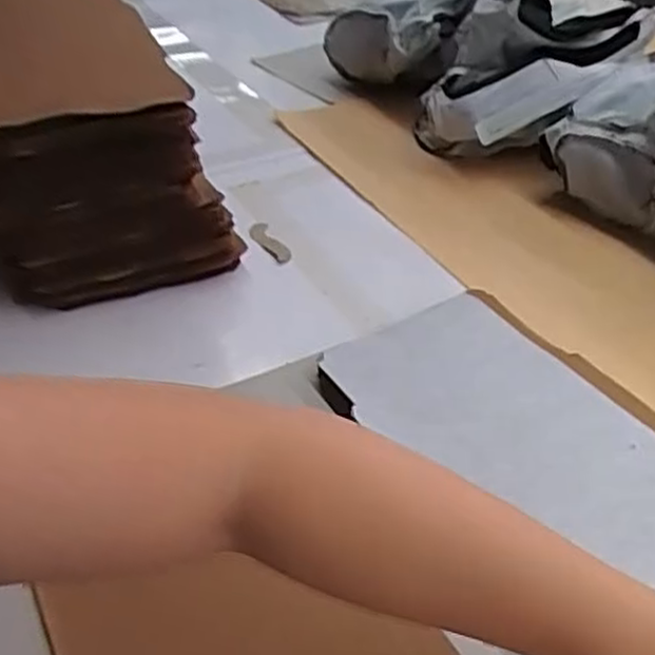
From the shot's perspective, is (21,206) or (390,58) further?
(390,58)

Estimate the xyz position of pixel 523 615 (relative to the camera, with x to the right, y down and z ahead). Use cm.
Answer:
(8.6, 12.6, 32.9)

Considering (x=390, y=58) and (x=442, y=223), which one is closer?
(x=442, y=223)

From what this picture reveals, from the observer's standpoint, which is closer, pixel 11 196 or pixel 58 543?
pixel 58 543

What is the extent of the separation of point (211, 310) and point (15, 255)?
0.165 meters

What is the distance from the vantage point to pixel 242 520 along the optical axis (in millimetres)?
330

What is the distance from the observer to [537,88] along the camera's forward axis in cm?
83.7

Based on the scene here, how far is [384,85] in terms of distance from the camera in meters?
1.005

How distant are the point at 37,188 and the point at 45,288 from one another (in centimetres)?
8.8

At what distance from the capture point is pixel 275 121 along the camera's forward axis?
98.0cm

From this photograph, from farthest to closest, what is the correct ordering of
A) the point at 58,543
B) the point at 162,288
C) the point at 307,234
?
the point at 307,234 → the point at 162,288 → the point at 58,543

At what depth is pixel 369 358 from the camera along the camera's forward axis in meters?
0.611

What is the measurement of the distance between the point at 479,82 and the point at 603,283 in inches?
10.53

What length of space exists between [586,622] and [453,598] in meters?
0.058

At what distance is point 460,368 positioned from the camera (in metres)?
0.596

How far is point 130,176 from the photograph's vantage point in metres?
0.635

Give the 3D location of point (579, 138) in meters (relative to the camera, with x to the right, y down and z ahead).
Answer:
(0.255, -0.191, 0.772)

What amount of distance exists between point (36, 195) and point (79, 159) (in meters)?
0.044

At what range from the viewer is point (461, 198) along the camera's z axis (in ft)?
2.751

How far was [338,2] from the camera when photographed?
1255 millimetres

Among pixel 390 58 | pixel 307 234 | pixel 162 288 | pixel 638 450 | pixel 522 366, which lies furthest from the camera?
pixel 390 58

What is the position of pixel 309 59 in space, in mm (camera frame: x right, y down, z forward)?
(-23, -365, 1074)

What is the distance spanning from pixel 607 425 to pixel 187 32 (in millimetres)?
973
